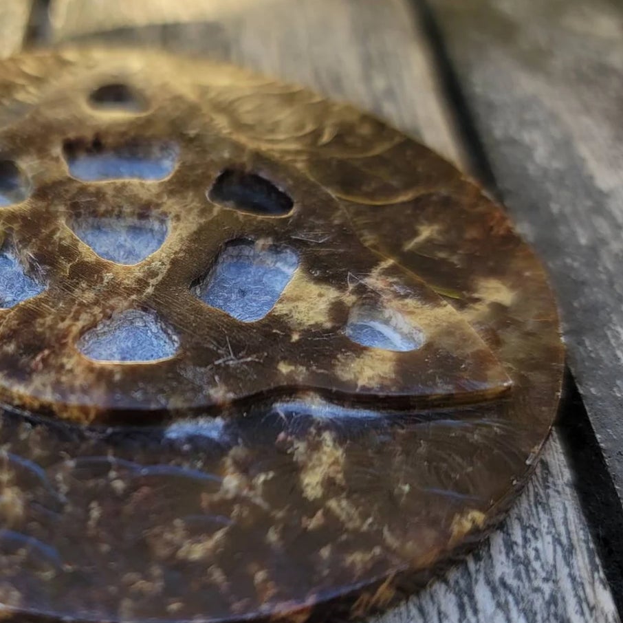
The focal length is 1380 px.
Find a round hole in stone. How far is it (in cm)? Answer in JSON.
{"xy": [249, 193], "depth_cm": 18.1}
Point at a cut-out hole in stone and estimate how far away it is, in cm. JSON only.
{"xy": [119, 160], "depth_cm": 18.6}
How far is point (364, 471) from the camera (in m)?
0.15
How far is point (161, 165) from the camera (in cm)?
18.6
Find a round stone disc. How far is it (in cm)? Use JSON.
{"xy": [110, 355], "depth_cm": 15.8}
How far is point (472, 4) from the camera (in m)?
0.24
